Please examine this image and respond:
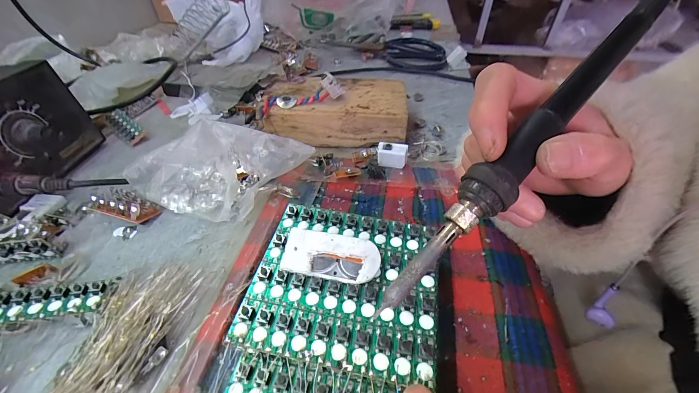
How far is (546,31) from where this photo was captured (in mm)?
1422

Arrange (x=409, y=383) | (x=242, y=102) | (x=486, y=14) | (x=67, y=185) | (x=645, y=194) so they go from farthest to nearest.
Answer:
1. (x=486, y=14)
2. (x=242, y=102)
3. (x=67, y=185)
4. (x=645, y=194)
5. (x=409, y=383)

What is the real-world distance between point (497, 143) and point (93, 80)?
16.75 inches

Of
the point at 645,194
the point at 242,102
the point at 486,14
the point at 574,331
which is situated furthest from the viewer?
the point at 486,14

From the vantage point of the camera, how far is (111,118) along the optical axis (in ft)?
1.094

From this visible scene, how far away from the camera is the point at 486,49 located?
1.401 meters

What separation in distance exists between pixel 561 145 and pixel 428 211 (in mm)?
123

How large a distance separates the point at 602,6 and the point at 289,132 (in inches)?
71.37

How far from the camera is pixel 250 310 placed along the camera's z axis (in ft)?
0.486

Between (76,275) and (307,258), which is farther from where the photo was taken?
(76,275)

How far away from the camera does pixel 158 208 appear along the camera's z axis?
0.801 ft

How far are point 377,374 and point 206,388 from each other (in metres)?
0.087

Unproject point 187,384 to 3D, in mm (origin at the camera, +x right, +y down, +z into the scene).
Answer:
(-79, 92, 151)

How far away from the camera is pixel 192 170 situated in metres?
0.265

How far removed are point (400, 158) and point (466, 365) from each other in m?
0.167

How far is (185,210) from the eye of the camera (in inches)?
9.57

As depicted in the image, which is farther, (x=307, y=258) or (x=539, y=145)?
(x=307, y=258)

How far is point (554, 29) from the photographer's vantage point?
1385 millimetres

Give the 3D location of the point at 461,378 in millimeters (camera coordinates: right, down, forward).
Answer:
(57, 93, 157)

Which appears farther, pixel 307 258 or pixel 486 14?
pixel 486 14

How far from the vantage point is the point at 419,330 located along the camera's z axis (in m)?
0.144

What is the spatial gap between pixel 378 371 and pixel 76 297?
0.174 metres

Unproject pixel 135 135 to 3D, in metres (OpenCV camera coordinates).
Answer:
(-0.217, -0.062, 0.312)
